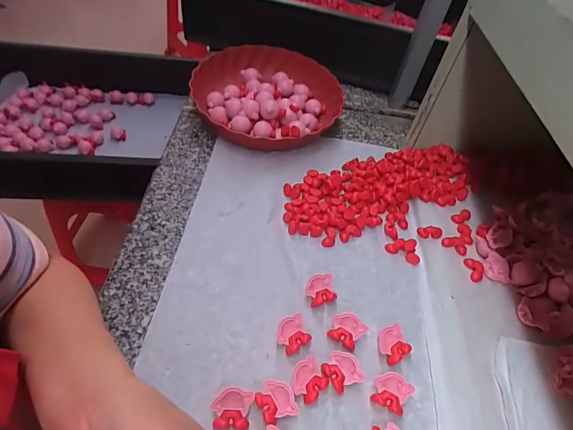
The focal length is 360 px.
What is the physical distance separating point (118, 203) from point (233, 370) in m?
0.572

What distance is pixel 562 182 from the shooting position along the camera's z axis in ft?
1.704

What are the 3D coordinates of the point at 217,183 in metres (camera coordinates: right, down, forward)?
(-0.098, -0.044, 0.513)

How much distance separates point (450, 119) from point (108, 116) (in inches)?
31.43

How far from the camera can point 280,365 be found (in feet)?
1.195

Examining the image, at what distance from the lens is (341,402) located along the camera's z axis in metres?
0.355

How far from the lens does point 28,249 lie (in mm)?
307

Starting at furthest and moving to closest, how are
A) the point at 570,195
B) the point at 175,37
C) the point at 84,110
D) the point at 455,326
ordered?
the point at 175,37 → the point at 84,110 → the point at 570,195 → the point at 455,326

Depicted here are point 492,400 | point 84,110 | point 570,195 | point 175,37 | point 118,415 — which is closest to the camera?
point 118,415

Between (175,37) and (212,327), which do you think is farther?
(175,37)

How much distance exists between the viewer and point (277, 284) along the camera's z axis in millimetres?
420

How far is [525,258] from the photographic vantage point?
450mm

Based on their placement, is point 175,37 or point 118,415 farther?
point 175,37

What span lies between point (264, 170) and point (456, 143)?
0.311m

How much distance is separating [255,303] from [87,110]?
2.613ft

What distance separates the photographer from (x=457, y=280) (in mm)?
443

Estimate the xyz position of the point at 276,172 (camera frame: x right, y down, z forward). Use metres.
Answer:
(-0.014, -0.063, 0.541)

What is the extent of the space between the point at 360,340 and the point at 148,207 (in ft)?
1.009

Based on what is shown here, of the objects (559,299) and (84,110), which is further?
(84,110)

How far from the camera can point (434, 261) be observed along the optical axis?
465 millimetres

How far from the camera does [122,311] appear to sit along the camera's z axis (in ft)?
1.259

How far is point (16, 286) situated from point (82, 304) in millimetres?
52

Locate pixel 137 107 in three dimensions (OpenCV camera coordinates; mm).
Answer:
(-403, -290, 978)
